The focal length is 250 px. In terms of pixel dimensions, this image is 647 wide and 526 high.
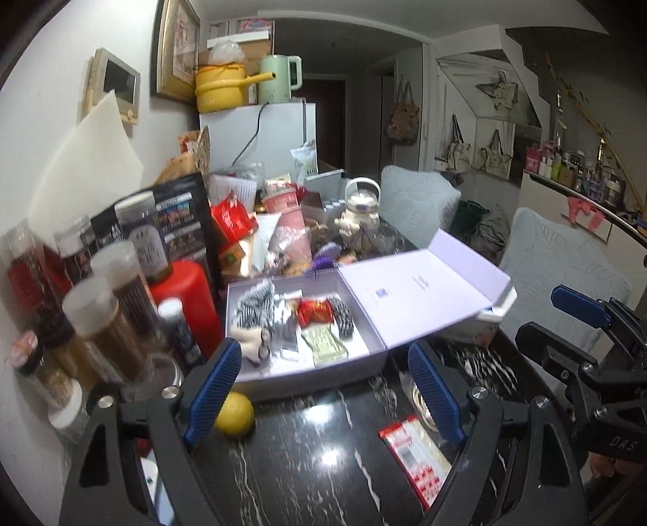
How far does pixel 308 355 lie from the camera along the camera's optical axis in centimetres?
38.5

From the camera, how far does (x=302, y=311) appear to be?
442 millimetres

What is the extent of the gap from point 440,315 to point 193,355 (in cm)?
37.6

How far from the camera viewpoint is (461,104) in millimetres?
1597

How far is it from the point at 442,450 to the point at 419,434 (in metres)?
0.044

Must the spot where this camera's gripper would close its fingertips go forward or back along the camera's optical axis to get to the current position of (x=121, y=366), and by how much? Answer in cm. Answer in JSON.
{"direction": "forward", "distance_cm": 4.4}

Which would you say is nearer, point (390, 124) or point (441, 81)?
point (441, 81)

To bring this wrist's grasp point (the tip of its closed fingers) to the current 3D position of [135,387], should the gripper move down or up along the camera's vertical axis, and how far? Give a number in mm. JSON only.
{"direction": "down", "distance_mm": 86}

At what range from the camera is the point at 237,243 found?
1.495 ft

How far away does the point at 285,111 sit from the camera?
2.949 ft

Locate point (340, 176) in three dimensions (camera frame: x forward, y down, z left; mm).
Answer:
(805, -331, -64)

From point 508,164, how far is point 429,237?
227.7 centimetres

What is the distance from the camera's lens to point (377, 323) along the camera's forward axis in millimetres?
365

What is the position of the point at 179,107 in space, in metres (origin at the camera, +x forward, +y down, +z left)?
(0.736, -0.694, 0.594)

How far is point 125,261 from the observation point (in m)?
0.197

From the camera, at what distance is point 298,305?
17.30 inches

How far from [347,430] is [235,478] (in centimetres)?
16.1

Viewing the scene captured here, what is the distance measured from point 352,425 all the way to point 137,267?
0.326m

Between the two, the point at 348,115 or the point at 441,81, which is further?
the point at 348,115

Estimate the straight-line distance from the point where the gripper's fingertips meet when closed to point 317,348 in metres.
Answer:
0.280

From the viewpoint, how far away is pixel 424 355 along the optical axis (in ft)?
0.316

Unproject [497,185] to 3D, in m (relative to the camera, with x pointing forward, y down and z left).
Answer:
(1.787, -0.823, -1.640)

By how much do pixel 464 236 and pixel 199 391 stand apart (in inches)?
94.00

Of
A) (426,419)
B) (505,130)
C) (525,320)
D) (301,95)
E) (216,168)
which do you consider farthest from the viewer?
(301,95)

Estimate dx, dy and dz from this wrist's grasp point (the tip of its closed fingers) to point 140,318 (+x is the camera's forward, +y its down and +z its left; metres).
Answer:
(0.092, 0.016, 0.204)

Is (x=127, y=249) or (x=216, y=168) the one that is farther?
(x=216, y=168)

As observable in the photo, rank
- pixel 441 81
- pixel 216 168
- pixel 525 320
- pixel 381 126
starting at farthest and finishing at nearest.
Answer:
pixel 381 126, pixel 441 81, pixel 216 168, pixel 525 320
